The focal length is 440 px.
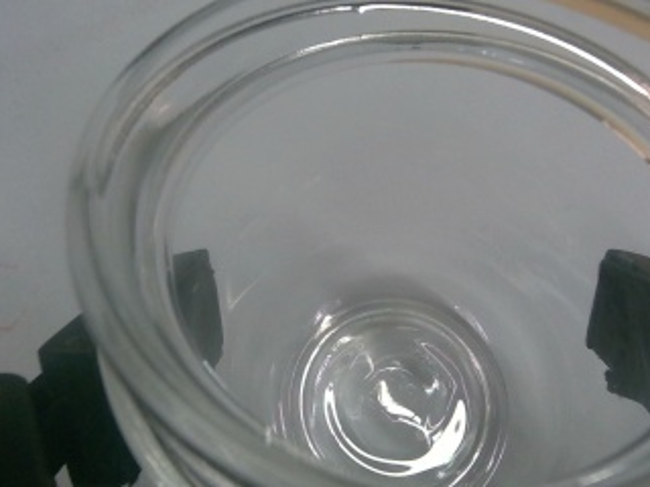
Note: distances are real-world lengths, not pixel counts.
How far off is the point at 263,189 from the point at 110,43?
0.419ft

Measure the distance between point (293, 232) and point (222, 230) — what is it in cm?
3.0

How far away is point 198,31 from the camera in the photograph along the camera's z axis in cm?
23.9

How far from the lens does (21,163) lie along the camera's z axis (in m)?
0.199

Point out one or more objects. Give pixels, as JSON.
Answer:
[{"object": "clear glass jar", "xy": [411, 252]}]

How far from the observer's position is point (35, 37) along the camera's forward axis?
0.248m

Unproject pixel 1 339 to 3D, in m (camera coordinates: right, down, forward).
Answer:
(-0.106, 0.032, 0.155)

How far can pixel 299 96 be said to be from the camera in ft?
0.743

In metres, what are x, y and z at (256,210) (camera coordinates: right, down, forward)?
(-0.029, -0.014, 0.194)

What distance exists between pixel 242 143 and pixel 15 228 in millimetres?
96

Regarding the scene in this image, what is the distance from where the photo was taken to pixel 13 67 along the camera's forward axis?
23.4cm

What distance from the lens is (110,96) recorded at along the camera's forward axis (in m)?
0.220

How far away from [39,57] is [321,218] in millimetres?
174

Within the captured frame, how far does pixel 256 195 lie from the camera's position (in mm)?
197

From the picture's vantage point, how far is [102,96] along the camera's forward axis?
221mm
